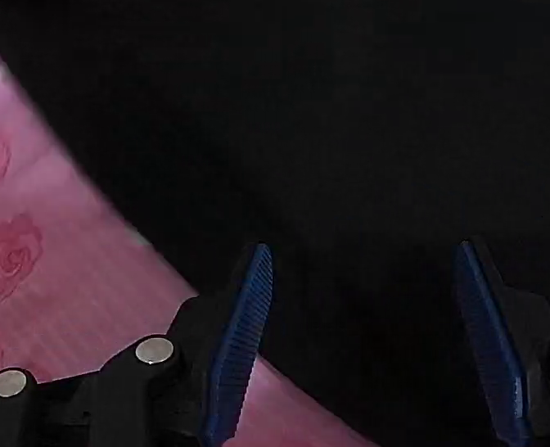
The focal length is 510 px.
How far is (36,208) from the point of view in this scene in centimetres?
19.5

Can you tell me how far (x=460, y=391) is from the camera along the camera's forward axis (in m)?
0.13

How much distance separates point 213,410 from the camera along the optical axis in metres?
0.07

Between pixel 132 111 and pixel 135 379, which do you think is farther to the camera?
pixel 132 111

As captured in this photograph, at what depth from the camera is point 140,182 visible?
18.9 cm

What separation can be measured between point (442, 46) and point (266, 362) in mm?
131

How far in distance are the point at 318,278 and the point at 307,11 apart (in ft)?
0.38

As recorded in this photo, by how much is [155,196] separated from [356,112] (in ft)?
0.26

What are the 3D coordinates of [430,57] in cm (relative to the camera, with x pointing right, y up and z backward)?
(5.8, 6.2, -17.7)

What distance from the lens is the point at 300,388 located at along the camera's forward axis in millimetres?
147

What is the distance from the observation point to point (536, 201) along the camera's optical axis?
14.5cm

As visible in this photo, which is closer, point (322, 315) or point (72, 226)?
point (322, 315)

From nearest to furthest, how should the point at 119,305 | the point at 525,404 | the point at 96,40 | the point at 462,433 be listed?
the point at 525,404 → the point at 462,433 → the point at 119,305 → the point at 96,40

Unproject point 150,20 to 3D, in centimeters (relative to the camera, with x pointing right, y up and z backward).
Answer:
(-6.2, 9.3, -22.3)

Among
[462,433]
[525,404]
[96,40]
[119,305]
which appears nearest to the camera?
[525,404]

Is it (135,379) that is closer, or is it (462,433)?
(135,379)

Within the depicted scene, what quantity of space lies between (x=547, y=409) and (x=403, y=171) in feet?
0.35

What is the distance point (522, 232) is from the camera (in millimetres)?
143

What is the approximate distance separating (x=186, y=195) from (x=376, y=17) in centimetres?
10.4

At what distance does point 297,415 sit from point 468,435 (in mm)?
49

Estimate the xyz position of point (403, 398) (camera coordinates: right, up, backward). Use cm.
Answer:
(3.5, -5.2, -13.8)

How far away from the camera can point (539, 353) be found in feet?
0.24

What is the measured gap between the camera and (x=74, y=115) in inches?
8.34
